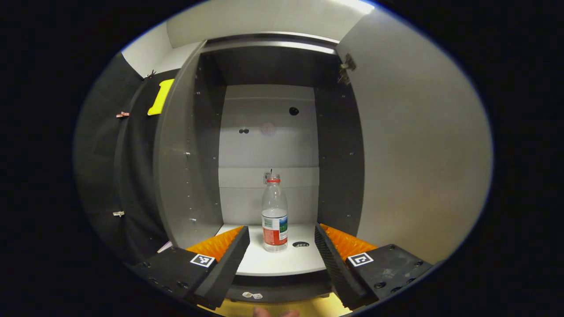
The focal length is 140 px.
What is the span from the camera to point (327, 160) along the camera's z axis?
1.378 ft

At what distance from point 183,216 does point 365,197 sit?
351 millimetres

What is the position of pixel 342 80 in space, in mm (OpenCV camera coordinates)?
(158, -235, 282)

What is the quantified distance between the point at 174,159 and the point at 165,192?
71mm

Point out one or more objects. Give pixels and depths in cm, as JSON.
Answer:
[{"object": "cabinet", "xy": [185, 145], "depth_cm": 24.2}]

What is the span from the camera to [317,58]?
0.28 m

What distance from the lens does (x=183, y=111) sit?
22.0 centimetres

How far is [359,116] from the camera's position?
0.24 meters

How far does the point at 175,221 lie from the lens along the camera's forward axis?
7.01 inches

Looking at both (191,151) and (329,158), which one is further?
(329,158)

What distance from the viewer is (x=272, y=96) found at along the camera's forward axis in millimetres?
505

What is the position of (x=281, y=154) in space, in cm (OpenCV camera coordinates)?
(0.2, -2.4, 49.5)

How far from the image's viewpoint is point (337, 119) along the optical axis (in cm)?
34.4

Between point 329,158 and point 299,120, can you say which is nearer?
point 329,158

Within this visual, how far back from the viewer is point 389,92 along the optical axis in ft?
0.47

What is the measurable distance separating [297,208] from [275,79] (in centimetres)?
56.0

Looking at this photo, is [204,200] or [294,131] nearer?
[204,200]

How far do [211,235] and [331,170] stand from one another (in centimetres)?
41.8
